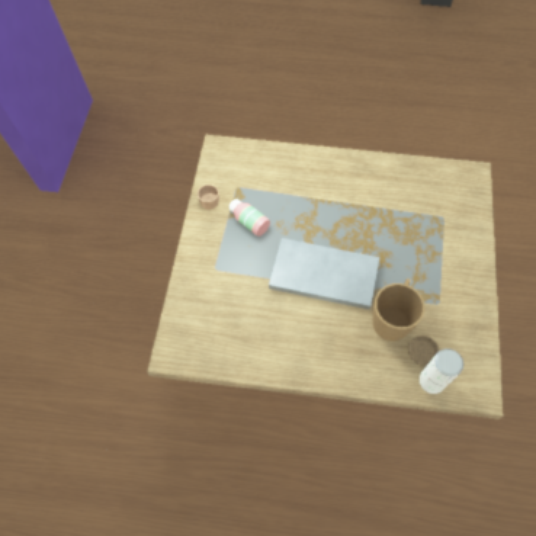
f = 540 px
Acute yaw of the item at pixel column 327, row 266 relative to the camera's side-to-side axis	14°
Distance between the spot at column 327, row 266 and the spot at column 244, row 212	22.7 centimetres
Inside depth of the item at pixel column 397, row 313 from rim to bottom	9.4 centimetres
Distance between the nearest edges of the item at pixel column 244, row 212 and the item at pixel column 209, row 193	3.6 centimetres
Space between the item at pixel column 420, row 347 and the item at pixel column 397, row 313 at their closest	1.3 centimetres
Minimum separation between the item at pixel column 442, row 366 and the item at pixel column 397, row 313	7.1 centimetres
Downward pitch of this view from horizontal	62°
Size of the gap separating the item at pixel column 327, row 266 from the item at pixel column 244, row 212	4.8 centimetres
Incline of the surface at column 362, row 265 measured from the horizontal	0°
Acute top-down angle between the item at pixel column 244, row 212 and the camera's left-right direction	43°
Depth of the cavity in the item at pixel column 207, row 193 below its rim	3.0 centimetres
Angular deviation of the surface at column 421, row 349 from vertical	89°
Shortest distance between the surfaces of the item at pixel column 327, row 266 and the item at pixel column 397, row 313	1.1 centimetres
